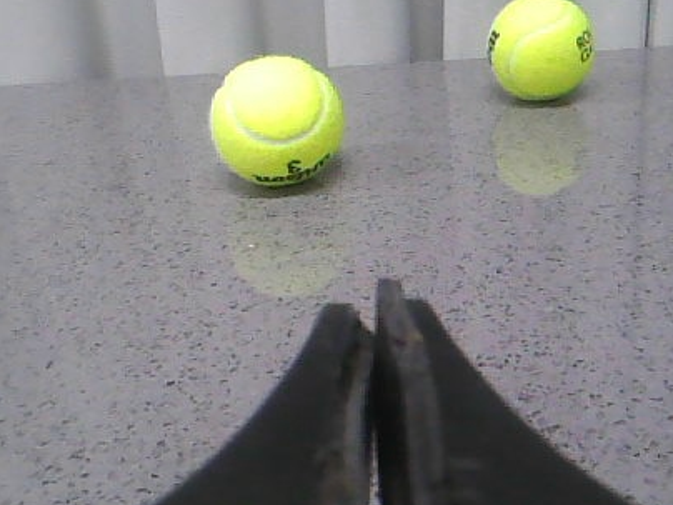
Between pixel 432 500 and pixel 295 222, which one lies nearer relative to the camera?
pixel 432 500

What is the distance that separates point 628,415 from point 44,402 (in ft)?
0.62

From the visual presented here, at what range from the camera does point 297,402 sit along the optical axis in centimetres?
9.2

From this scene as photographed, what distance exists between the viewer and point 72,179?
0.49m

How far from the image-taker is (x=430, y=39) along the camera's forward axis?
66.3 centimetres

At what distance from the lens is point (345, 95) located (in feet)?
1.96

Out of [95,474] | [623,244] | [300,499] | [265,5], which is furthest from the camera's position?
[265,5]

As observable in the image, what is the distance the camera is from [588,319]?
11.69 inches

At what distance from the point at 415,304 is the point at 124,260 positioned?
0.28 m

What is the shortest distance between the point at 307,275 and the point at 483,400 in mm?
260

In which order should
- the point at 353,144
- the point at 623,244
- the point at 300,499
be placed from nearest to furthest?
the point at 300,499, the point at 623,244, the point at 353,144

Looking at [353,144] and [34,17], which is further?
[34,17]

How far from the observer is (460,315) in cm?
30.8

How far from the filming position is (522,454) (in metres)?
0.08

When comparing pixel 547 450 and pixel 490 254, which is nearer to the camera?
pixel 547 450

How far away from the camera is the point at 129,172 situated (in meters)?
0.49

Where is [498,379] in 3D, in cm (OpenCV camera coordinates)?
(5.3, 4.1, 27.1)

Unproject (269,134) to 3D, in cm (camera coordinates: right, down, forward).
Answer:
(-3.4, -5.9, 40.5)

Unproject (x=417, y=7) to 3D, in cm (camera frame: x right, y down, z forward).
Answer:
(6.6, -20.1, 65.3)

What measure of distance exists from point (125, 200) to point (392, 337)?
14.31 inches

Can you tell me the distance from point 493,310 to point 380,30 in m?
0.40

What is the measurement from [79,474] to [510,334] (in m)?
0.15

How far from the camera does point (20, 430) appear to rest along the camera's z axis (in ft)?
0.90
